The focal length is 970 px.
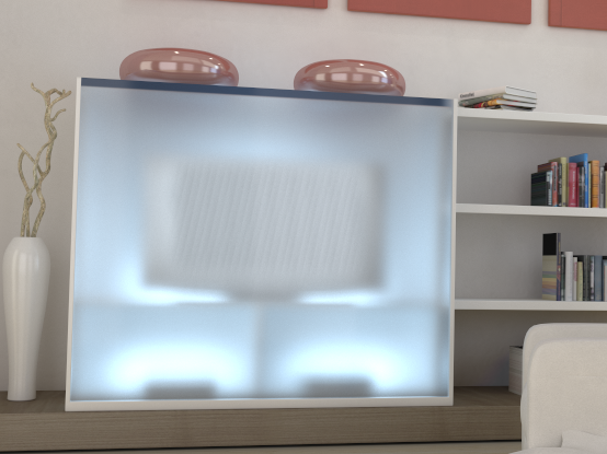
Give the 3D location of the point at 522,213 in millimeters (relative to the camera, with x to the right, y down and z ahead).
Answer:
(1062, -64, 4657)

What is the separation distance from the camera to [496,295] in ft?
16.7

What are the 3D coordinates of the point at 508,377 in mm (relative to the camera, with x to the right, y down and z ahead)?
(1089, 803, 5096)

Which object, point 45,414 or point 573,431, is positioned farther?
point 45,414

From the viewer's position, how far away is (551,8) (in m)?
5.16

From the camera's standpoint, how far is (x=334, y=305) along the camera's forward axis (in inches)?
169

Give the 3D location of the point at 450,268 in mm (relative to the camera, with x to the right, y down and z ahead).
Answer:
(668, 189, 4371)

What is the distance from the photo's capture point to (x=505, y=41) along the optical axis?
516 centimetres

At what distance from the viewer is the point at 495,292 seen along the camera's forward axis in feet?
16.7

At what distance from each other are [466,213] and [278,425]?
159 centimetres

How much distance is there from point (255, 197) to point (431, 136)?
0.84m

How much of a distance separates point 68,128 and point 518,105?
2211 millimetres

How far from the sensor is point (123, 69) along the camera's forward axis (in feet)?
14.5

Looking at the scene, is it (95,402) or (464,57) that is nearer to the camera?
(95,402)

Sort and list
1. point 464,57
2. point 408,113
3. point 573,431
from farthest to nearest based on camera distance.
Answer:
point 464,57, point 408,113, point 573,431

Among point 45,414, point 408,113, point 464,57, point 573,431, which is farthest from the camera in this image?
point 464,57

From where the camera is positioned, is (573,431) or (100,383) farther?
(100,383)

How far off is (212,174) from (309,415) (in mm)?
1123

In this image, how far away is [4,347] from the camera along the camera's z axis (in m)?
4.74

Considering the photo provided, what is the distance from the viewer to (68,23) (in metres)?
4.83

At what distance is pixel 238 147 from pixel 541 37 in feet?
6.42

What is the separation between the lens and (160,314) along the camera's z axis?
13.7ft

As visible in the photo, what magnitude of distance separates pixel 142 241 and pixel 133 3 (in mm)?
1371
